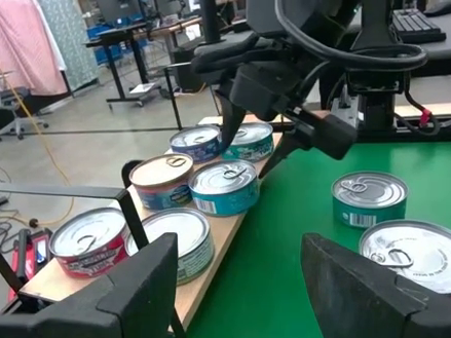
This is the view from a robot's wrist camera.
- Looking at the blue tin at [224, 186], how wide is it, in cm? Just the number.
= 7.9
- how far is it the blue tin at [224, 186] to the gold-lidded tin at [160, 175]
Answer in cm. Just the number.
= 8.8
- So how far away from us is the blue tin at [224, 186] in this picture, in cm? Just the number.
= 39.3
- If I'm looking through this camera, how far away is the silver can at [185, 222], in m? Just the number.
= 0.344
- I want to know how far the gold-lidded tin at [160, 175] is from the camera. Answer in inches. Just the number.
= 16.8
